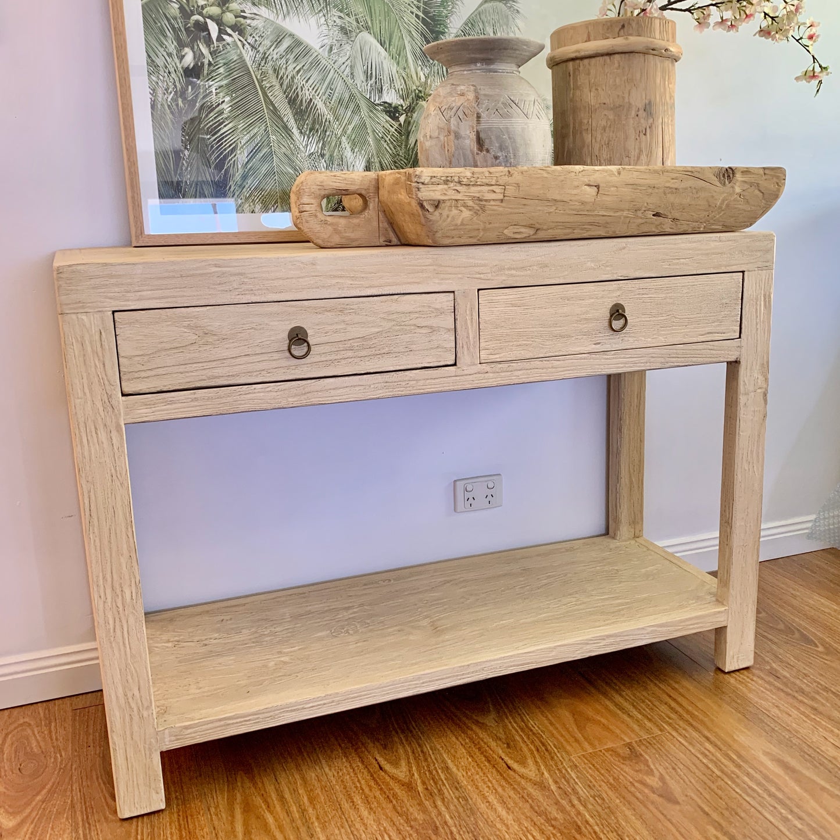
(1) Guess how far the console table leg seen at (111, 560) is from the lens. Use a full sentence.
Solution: The camera sees the console table leg seen at (111, 560) at a depth of 6.4 ft.
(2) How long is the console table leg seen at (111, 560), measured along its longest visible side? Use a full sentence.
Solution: The estimate for the length of the console table leg seen at (111, 560) is 2.5 ft.
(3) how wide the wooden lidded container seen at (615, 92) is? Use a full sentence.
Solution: Measured across, the wooden lidded container seen at (615, 92) comes to 0.7 ft.
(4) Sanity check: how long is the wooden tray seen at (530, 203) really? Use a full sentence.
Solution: The actual length of the wooden tray seen at (530, 203) is close to 2.6 ft.
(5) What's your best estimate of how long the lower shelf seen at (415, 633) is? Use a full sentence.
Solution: Based on the photo, the length of the lower shelf seen at (415, 633) is estimated at 3.3 ft.
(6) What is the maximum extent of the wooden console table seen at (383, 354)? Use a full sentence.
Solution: The overall length of the wooden console table seen at (383, 354) works out to 3.8 ft.
